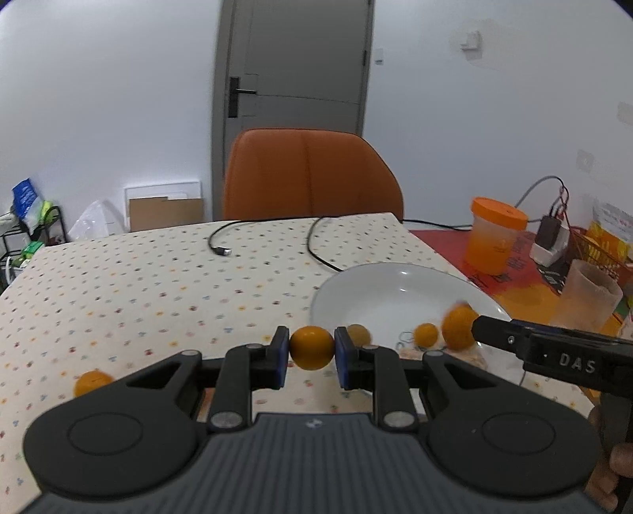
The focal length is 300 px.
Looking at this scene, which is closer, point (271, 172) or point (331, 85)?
point (271, 172)

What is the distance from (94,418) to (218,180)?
1654mm

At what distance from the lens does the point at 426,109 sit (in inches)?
43.48

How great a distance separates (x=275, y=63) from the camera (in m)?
1.32

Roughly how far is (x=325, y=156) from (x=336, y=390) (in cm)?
61.1

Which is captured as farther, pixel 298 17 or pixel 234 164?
pixel 298 17

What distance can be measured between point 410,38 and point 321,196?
1090 mm

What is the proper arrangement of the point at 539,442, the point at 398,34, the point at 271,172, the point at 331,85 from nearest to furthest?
1. the point at 539,442
2. the point at 271,172
3. the point at 398,34
4. the point at 331,85

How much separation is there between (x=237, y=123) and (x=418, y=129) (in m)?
0.93

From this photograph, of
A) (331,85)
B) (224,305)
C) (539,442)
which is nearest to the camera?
(539,442)

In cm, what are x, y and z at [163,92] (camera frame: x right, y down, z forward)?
(-79.9, -91.7, 122.2)

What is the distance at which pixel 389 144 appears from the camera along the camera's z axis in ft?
4.68

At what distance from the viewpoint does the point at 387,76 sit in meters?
1.31

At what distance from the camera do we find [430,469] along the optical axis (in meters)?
0.04

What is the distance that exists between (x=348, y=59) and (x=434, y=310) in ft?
5.48

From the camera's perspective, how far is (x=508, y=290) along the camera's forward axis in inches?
15.21

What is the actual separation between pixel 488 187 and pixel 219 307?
96.1cm

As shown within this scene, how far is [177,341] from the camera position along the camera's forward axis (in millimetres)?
247

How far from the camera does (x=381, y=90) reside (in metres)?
1.39

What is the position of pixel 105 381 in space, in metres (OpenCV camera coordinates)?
(-0.151, 0.084, 0.161)

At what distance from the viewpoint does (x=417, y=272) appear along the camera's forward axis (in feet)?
1.07

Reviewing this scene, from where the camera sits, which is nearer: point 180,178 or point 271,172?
point 271,172

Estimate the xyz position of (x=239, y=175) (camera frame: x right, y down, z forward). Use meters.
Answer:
(-0.149, -0.177, 0.554)
